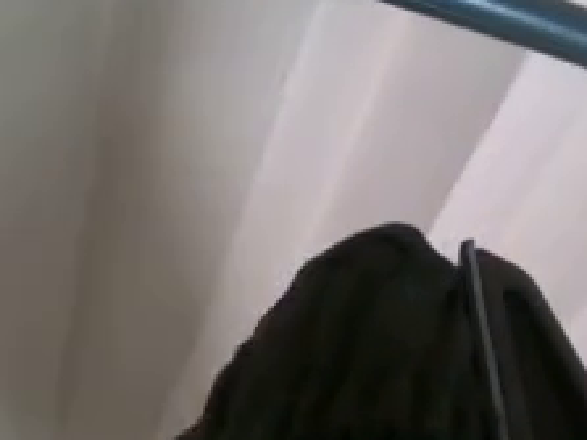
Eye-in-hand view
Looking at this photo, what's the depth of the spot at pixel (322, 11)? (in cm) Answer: roughly 60.4 cm
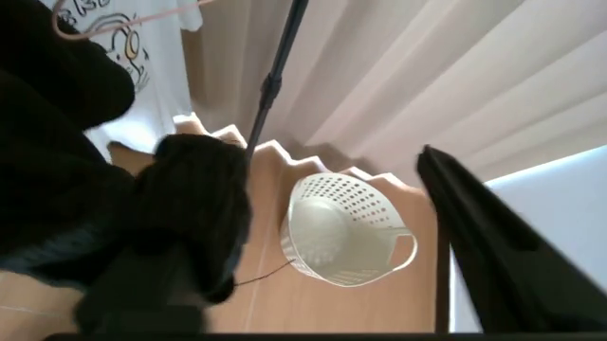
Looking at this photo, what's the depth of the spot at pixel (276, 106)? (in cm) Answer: roughly 109.4 cm
